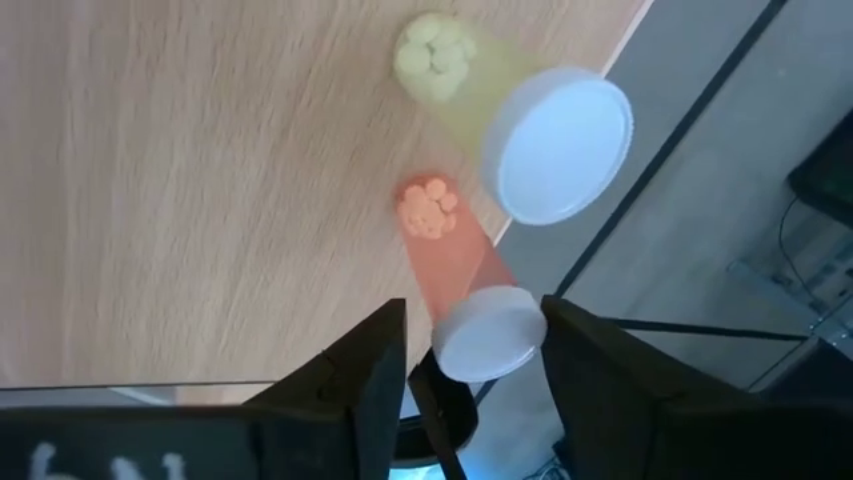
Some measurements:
How far to the side of the end effector does the orange bottle at (461, 288) lie (meters)? 0.003 m to the left, roughly.
